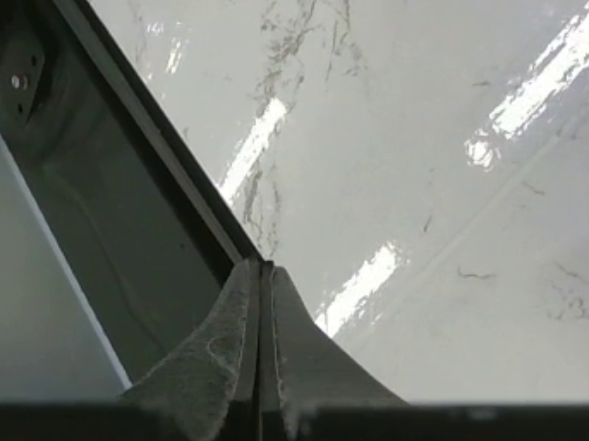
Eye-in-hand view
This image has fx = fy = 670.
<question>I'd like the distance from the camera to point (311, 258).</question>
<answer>0.271 m.</answer>
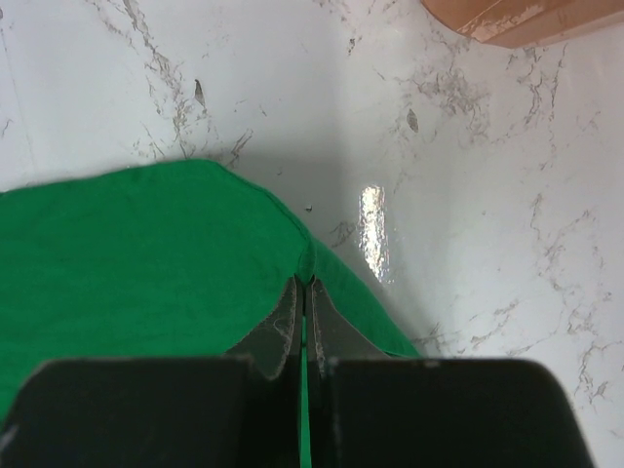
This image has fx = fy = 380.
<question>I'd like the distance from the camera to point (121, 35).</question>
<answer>0.218 m.</answer>
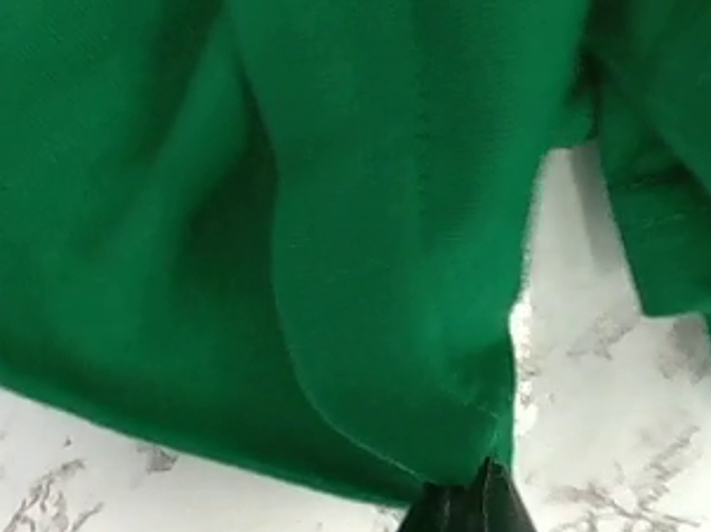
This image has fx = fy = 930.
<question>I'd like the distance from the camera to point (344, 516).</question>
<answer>0.163 m.</answer>
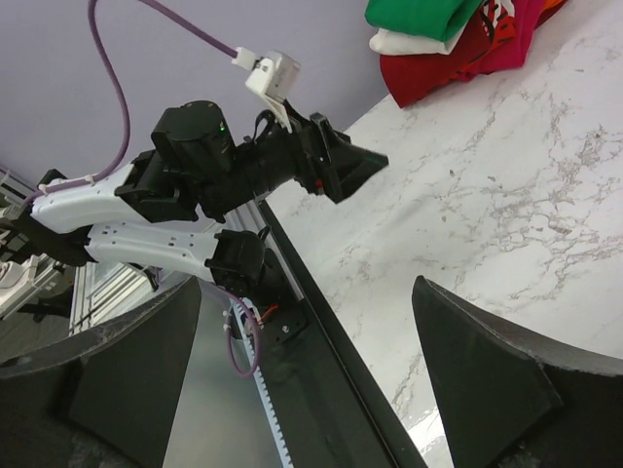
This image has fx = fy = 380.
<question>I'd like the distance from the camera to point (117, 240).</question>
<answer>0.549 m.</answer>
